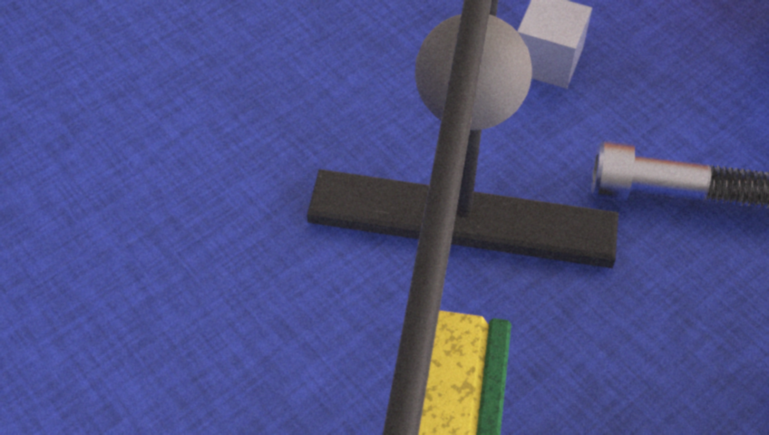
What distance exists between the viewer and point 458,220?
564 millimetres

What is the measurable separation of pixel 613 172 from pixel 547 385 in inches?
4.63

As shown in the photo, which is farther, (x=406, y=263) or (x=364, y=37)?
(x=364, y=37)

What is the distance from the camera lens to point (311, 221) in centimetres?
57.3

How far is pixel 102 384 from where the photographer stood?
20.64 inches

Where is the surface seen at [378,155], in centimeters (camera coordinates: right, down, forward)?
(-0.3, -3.4, 60.2)

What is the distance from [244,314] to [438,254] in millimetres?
287

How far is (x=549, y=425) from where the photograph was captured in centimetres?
51.4

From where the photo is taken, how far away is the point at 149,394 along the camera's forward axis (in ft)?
1.711

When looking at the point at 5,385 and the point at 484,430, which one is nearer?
the point at 484,430

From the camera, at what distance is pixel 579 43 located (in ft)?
2.005

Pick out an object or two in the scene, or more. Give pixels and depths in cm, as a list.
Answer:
- block (554, 38): 60.6 cm

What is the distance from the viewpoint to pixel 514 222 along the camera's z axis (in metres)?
0.564

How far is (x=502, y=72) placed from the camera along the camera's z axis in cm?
35.5

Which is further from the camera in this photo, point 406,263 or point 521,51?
point 406,263

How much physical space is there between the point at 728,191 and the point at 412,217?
0.165 metres

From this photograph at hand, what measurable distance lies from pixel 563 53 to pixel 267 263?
0.665ft

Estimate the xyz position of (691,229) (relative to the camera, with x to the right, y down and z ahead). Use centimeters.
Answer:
(16.2, 0.6, 57.6)
